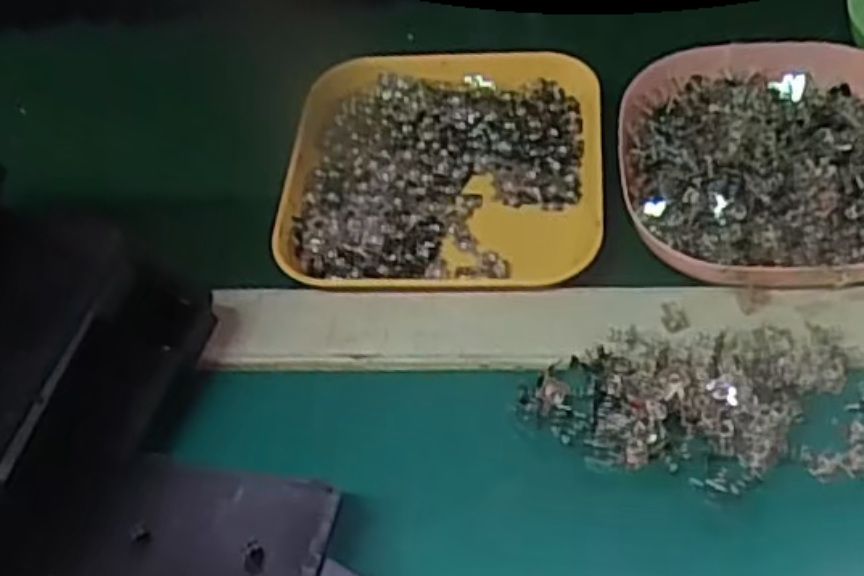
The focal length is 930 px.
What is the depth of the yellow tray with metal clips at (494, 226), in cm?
43.9
